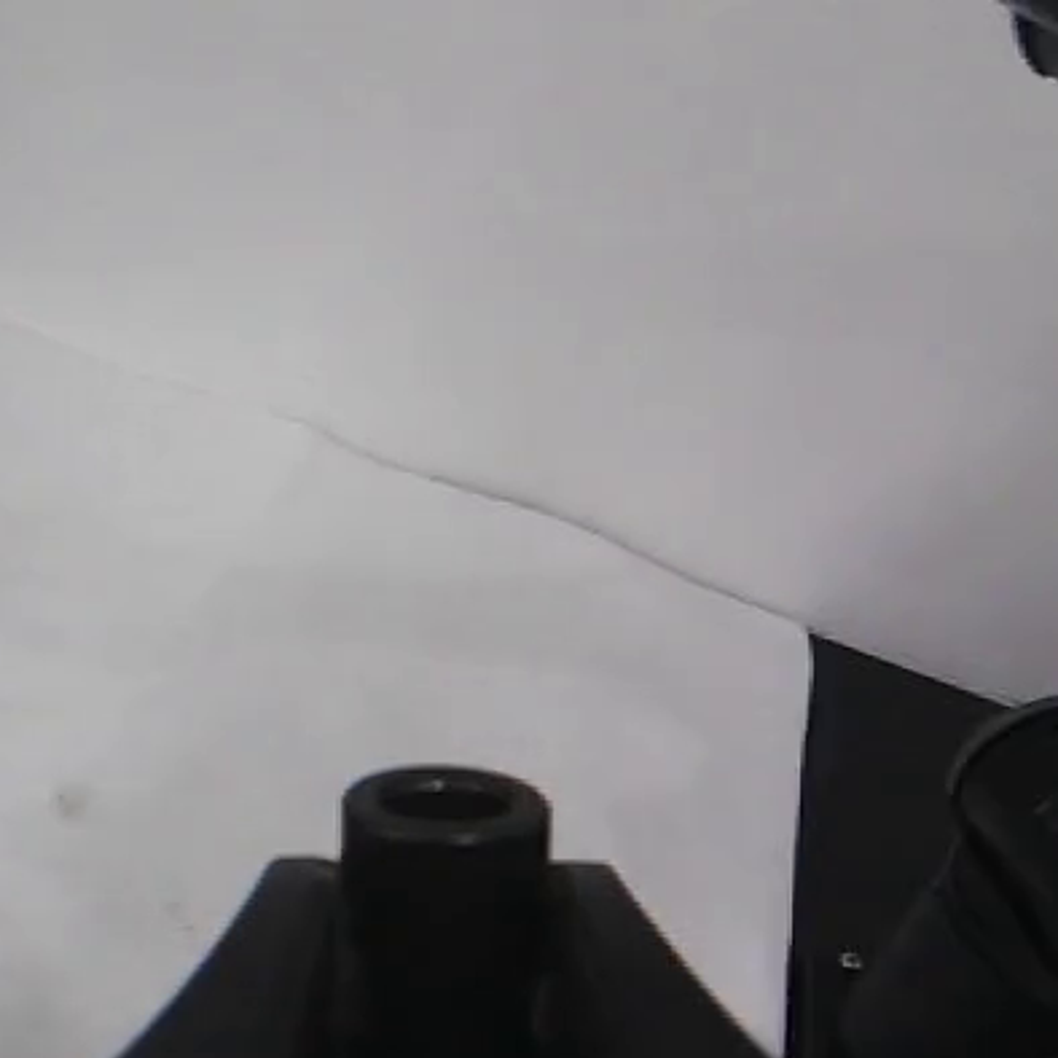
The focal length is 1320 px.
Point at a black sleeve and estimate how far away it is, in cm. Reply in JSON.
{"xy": [439, 1051], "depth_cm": 10.3}
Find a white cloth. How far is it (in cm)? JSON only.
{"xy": [84, 702], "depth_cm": 55.3}
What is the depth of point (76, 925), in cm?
46.5
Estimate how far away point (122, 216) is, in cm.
69.5
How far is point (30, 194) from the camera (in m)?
0.703
